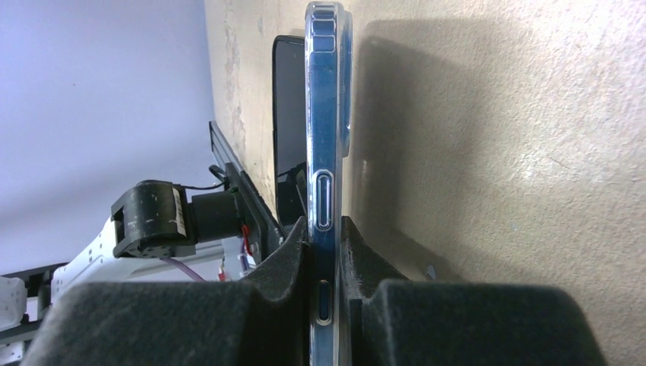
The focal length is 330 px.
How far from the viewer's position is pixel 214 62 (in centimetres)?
54.2

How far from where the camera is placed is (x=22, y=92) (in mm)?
510

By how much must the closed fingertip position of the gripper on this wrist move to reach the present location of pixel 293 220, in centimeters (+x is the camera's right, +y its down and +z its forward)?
(-2.6, 0.9, 10.4)

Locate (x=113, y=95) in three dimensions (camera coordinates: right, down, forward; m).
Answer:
(-0.372, -0.160, 0.564)

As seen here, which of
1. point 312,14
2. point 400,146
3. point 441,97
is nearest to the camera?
point 312,14

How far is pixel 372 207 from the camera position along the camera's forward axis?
168 millimetres

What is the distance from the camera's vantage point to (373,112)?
15.2 centimetres

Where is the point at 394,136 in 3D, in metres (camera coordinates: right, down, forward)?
(0.028, -0.022, 0.142)

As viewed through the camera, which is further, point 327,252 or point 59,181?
point 59,181

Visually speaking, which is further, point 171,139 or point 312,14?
point 171,139

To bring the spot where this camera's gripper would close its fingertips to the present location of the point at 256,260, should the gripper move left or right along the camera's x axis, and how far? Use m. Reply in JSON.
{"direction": "left", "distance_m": 0.088}

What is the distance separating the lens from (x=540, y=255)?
0.297ft

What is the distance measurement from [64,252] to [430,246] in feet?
2.504

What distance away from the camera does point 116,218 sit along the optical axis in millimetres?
389

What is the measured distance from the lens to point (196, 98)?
2.045 feet

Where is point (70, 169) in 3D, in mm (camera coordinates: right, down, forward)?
(-461, -34, 582)

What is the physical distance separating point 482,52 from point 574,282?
6.8 cm

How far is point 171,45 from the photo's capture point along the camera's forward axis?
0.568 metres

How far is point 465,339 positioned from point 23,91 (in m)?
0.704

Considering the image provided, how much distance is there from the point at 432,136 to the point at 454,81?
2.1cm

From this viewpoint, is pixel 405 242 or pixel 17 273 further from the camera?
pixel 17 273

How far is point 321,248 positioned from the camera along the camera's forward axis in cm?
10.6

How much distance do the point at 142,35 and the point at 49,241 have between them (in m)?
0.422

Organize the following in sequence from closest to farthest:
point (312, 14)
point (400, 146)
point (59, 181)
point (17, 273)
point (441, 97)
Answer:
point (312, 14) → point (441, 97) → point (400, 146) → point (17, 273) → point (59, 181)

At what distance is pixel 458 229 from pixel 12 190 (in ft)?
2.405

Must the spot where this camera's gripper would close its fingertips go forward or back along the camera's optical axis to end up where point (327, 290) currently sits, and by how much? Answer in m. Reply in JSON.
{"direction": "back", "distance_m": 0.044}

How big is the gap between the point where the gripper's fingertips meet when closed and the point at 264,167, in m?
0.215
